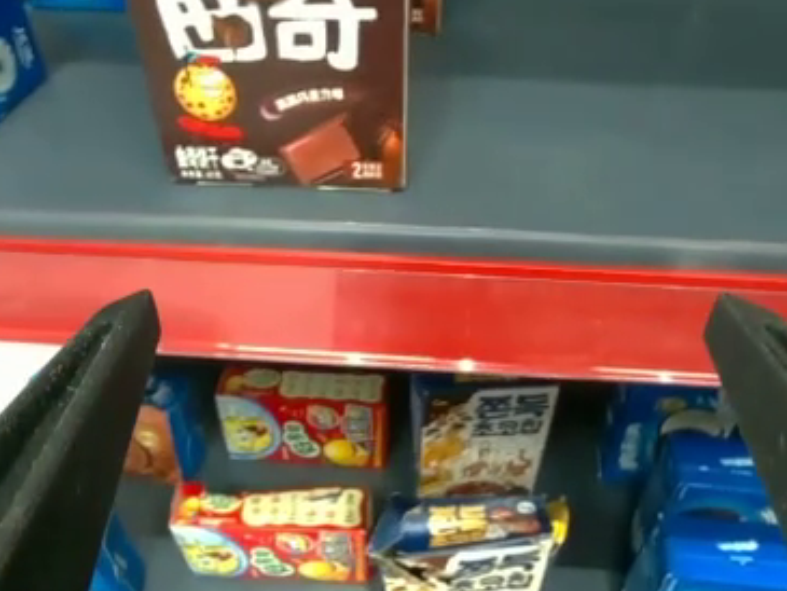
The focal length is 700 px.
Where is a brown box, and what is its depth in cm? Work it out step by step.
Position in the image: (274, 35)
Edges: (147, 74), (406, 74)
Apparent span = 406 - 147 = 259 px
Real span ≈ 8.5 cm
Depth = focal length · real span / apparent span = 700 · 8.5 / 259 = 23.0 cm
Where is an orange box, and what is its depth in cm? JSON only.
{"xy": [270, 533], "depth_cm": 50.7}
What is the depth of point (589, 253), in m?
0.230
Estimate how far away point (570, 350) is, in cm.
23.8
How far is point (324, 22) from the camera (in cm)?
21.2
